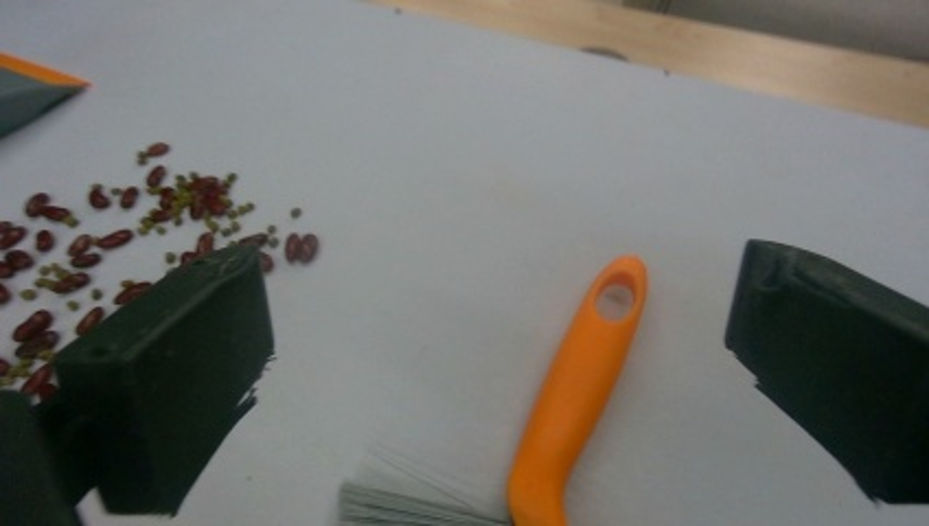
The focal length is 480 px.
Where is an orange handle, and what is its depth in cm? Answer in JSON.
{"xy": [588, 362], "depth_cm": 18.0}
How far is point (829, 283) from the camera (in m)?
0.070
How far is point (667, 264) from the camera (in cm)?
22.2
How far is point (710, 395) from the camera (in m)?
0.186
